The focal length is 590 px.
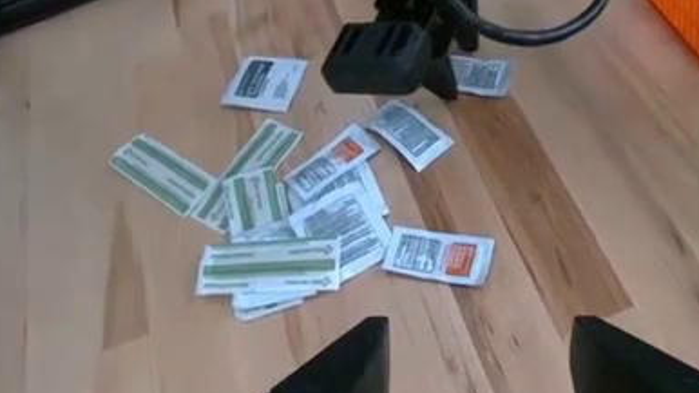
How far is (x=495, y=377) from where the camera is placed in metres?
0.296

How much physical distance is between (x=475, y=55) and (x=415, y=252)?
0.524 ft

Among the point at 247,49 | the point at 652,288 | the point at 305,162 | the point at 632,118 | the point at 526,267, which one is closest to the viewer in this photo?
the point at 652,288

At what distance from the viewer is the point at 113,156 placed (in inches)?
18.32

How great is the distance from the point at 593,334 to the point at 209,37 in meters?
0.471

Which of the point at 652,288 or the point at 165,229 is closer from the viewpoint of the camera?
the point at 652,288

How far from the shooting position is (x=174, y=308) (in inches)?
14.84

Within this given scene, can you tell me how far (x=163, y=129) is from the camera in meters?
0.466

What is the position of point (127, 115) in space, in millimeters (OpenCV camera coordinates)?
(-169, -62, 485)

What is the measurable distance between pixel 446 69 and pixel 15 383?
0.335 metres

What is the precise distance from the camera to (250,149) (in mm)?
430

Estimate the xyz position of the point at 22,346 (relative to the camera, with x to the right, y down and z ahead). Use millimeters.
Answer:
(-206, 97, 396)

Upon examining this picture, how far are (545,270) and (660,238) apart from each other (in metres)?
0.067

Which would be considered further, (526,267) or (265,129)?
(265,129)

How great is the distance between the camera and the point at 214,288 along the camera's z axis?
1.211 ft

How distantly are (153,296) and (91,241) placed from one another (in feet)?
0.238

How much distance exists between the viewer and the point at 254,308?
1.173ft

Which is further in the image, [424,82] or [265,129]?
[265,129]

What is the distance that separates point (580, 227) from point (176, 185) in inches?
10.85

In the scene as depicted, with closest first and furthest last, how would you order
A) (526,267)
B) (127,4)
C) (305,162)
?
(526,267) → (305,162) → (127,4)

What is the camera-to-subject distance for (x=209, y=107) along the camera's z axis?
0.464 m

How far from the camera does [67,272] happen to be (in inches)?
16.45

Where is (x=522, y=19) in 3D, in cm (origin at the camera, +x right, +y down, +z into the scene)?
(12.7, -13.0, 42.5)
